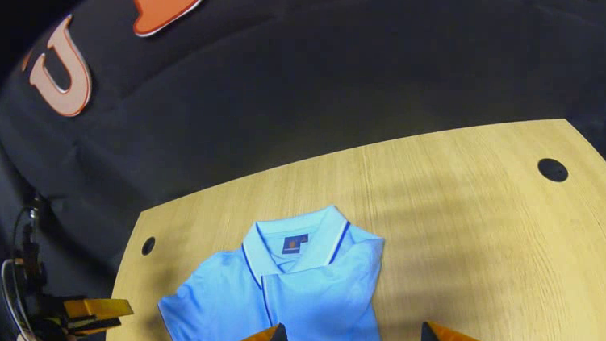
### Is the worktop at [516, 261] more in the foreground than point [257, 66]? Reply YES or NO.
YES

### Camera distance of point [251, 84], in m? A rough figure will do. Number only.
0.37

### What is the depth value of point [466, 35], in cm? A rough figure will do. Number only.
26

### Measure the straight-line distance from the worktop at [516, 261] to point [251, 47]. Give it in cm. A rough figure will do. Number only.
45

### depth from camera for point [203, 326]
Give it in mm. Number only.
303

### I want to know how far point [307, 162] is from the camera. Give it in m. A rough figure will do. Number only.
0.51

